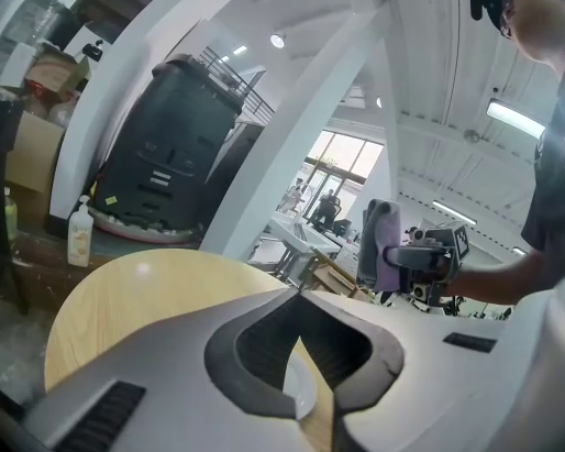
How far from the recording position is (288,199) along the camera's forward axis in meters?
3.283

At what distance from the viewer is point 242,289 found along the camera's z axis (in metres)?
0.409

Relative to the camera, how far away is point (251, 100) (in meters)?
4.887

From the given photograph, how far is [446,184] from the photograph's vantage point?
8.047 ft

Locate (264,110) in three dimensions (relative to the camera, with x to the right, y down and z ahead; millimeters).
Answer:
(-764, -4252, 5302)

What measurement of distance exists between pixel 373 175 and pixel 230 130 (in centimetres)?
516.8

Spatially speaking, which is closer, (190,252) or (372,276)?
(372,276)

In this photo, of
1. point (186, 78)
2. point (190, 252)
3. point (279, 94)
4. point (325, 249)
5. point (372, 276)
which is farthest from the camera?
point (279, 94)

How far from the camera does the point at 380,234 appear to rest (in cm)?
20.6

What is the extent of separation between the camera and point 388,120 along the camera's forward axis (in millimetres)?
1745

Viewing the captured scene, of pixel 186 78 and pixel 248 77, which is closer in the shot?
pixel 186 78

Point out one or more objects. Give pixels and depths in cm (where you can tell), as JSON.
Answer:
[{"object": "plate", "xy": [298, 390]}, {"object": "cloth", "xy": [378, 243], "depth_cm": 20.5}]

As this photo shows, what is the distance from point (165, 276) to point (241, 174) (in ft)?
2.396

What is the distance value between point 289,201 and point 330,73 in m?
2.680

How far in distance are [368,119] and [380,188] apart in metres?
2.320

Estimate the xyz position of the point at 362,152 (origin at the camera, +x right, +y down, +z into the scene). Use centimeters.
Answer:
(277.9, -255.9, 504.1)

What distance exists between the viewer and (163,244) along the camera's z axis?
909 millimetres

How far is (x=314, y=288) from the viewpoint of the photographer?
2.880 feet
